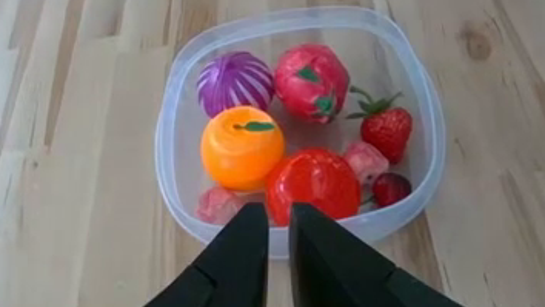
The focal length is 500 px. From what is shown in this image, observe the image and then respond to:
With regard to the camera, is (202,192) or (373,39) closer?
(202,192)

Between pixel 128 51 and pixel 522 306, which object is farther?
pixel 128 51

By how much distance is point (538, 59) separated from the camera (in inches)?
14.33

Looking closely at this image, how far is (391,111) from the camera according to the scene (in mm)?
309

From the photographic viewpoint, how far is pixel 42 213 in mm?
352

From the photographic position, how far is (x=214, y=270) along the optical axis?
0.240 feet

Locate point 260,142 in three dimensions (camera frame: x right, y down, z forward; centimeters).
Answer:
(-0.7, -0.6, 29.2)

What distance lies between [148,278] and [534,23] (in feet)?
1.09

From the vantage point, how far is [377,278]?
7.3 cm

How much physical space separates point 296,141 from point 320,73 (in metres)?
0.06

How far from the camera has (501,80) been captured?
35.9 cm

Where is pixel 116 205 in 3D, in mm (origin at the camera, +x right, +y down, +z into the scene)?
(-111, 37, 346)

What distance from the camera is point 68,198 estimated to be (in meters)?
0.35

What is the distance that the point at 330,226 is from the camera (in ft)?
0.31

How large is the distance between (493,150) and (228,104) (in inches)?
6.83

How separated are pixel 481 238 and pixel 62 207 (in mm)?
279

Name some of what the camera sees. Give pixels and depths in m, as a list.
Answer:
- strawberry (384, 127): 0.308 m
